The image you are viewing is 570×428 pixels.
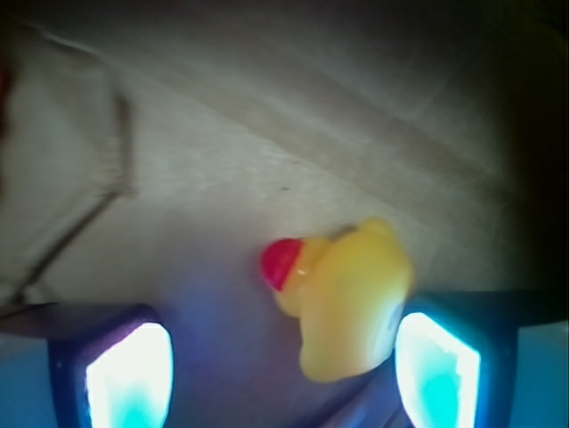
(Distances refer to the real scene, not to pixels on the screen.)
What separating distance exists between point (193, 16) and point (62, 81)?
0.040m

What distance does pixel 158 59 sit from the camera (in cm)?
7.8

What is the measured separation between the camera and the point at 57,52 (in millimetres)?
72

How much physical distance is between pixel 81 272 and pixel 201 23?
0.075 metres

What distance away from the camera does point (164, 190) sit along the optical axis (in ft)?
0.262

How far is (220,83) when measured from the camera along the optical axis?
3.23 inches

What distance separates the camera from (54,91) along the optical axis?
7.2 centimetres

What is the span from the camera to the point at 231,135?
8.4 centimetres

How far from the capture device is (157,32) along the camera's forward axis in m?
0.078

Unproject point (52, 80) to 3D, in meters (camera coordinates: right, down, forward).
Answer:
(-0.057, -0.036, 0.071)

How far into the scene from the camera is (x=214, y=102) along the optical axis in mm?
83

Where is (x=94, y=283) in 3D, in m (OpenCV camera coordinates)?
(-0.046, 0.017, 0.075)

